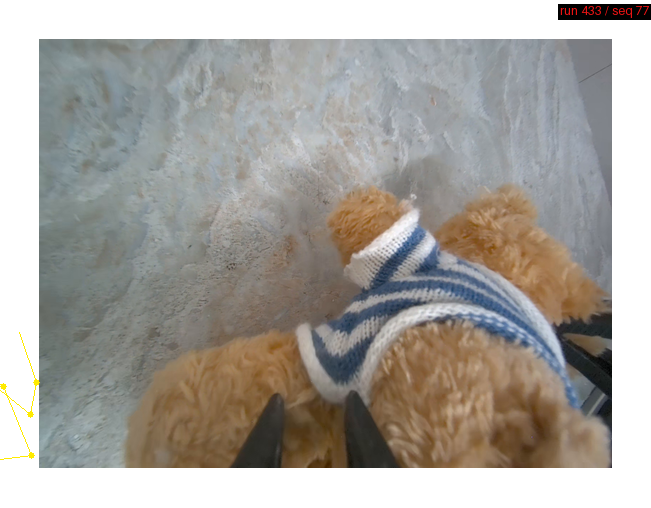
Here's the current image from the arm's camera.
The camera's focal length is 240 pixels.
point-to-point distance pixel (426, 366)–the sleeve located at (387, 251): 5.8 cm.
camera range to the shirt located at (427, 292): 9.8 cm.
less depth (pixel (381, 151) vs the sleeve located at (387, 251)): The sleeve located at (387, 251).
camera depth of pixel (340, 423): 9.3 cm.
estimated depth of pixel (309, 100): 20.5 cm.
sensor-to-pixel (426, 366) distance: 7.9 cm.
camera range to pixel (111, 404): 12.6 cm.
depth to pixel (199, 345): 14.9 cm.
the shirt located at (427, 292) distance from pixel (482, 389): 3.4 cm.
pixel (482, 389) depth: 7.5 cm.
